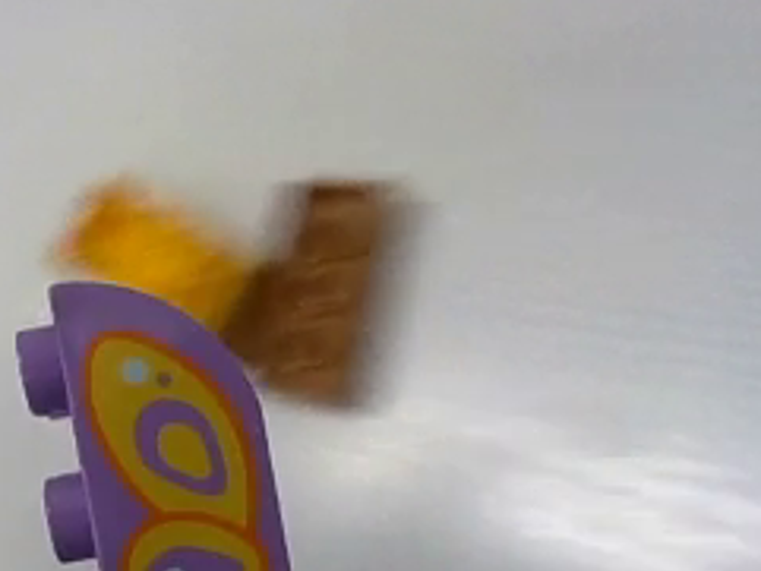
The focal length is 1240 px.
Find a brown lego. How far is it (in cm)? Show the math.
Pixel: (304, 317)
Endpoints: (288, 396), (327, 185)
Apparent span = sqrt((327 - 288)**2 + (396 - 185)**2) = 215 px
Actual span ~ 6.3 cm
Distance = focal length * actual span / apparent span = 1240 * 6.3 / 215 = 36.3 cm
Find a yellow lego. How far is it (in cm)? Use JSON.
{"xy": [131, 238], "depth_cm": 37.2}
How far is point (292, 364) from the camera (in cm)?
34.8
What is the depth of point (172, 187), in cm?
39.1
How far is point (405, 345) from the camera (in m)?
0.338
